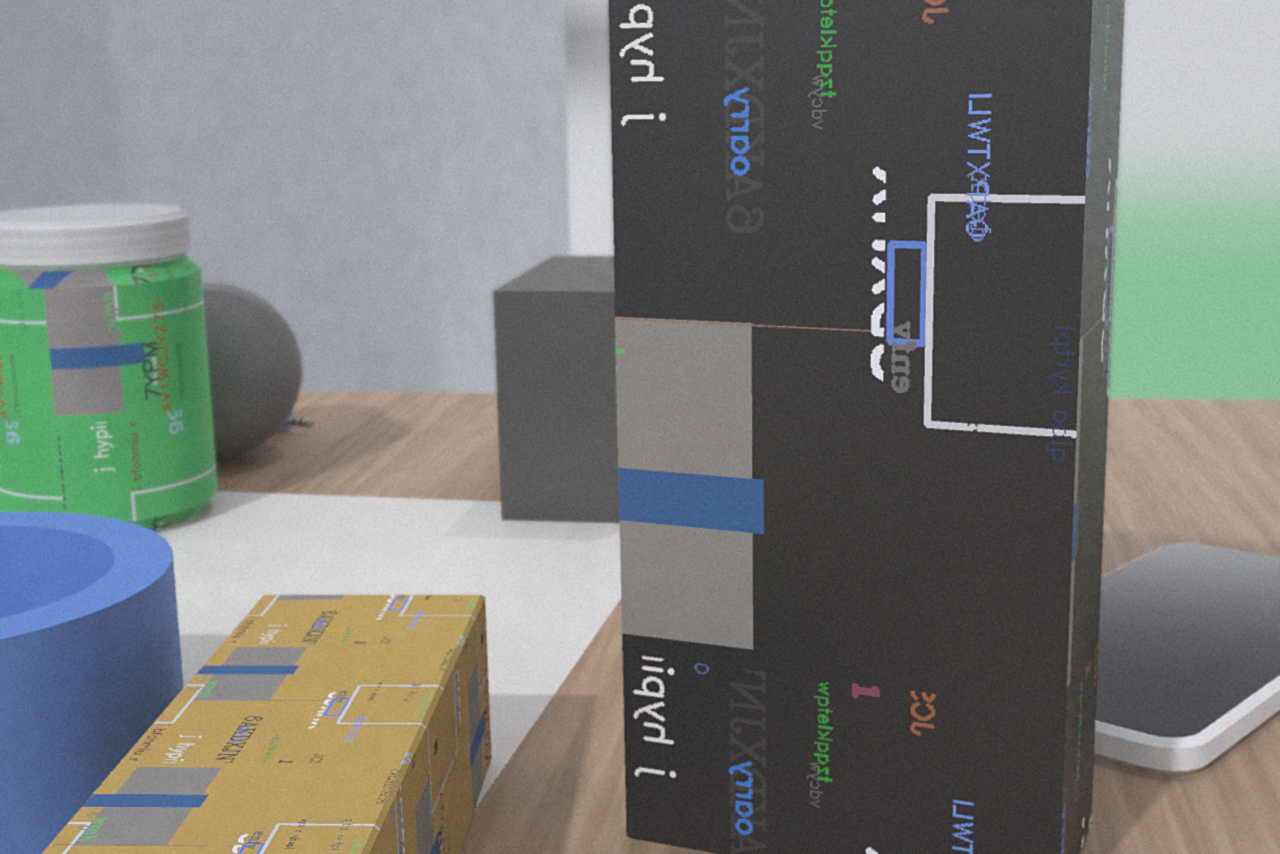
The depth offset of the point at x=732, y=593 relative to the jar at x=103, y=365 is -0.219 m.
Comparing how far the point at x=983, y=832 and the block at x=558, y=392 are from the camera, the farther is the block at x=558, y=392.
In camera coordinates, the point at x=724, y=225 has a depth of 0.300 m.
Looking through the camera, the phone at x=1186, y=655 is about 0.404 m away.
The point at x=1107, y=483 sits 0.594 m from the camera.
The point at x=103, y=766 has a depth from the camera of 0.329 m.
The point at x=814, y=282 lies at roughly 0.295 m from the camera.
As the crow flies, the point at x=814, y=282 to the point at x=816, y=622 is 0.061 m.
